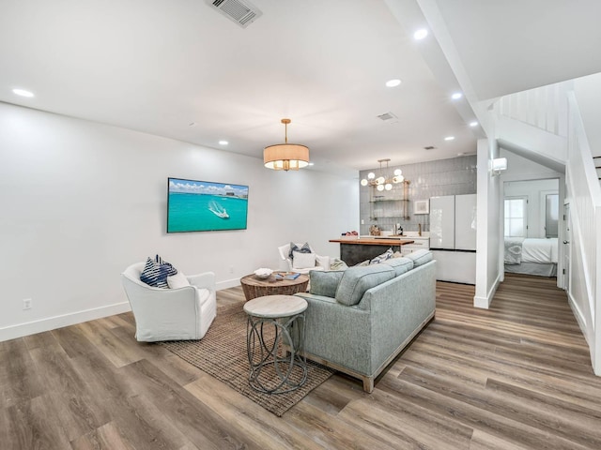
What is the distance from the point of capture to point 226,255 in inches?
219

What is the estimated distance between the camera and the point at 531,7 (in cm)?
200

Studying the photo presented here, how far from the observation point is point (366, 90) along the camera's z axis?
298 cm

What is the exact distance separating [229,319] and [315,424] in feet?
7.31

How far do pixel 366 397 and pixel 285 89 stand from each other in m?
2.89

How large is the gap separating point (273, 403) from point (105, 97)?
349 centimetres

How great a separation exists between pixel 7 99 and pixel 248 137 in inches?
111

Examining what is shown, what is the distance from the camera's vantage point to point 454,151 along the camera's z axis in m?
5.85

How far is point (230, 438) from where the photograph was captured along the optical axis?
1748 mm

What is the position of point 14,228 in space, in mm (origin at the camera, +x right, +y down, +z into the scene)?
(-3319, 38, 3311)

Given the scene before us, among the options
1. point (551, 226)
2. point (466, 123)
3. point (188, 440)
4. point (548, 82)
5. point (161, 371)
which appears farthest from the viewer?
point (551, 226)

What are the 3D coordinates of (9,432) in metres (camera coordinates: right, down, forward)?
(-1.87, 1.34, 1.84)

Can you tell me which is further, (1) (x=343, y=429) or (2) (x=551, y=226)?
(2) (x=551, y=226)

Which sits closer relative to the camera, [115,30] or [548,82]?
[115,30]

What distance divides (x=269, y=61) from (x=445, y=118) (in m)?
2.65

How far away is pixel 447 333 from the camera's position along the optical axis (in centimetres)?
334

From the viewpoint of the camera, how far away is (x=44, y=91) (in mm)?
2980

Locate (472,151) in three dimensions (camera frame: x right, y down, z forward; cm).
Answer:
(354, -151, 586)

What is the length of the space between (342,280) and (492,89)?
9.16ft

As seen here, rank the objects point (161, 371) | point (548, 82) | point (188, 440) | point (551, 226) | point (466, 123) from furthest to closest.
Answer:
point (551, 226) → point (466, 123) → point (548, 82) → point (161, 371) → point (188, 440)

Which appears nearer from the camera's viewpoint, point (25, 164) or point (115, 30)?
point (115, 30)

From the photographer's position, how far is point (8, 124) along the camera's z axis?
3.28m

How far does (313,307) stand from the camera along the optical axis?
2500 mm
